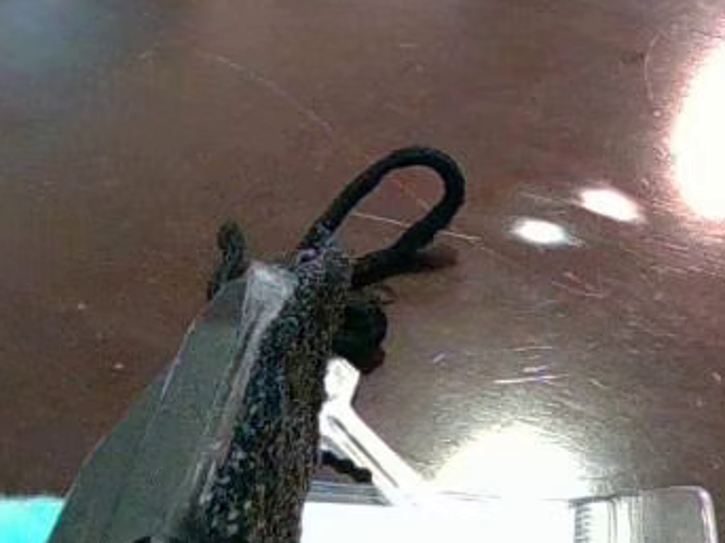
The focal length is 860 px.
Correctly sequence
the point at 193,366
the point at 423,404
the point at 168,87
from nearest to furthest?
the point at 193,366 < the point at 423,404 < the point at 168,87

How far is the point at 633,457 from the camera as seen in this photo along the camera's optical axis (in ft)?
0.556

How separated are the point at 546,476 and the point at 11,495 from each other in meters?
0.098

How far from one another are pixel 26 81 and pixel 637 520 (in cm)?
22.9

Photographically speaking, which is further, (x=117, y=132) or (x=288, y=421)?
(x=117, y=132)

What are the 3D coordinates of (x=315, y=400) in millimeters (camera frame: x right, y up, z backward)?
(-5, -15, -105)

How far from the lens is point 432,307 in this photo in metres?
0.201

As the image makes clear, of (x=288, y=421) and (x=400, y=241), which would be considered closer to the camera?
(x=288, y=421)

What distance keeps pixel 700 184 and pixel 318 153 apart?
0.361 feet

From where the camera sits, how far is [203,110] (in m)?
0.268

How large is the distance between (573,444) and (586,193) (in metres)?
0.084

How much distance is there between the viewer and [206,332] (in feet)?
0.294

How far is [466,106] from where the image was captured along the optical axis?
0.267 m

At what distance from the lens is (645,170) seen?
23.9 cm

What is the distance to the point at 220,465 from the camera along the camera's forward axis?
0.247ft

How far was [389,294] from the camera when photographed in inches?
8.07

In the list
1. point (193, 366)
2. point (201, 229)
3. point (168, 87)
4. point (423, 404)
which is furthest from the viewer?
point (168, 87)

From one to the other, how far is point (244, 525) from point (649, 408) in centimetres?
12.3

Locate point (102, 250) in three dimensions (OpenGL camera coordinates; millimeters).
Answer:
(-63, 6, -219)

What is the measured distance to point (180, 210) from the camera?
23.1cm

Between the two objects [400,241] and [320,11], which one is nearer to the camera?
[400,241]

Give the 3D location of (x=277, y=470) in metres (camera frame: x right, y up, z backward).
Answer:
(-0.008, -0.019, -0.088)

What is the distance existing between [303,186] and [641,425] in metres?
0.110
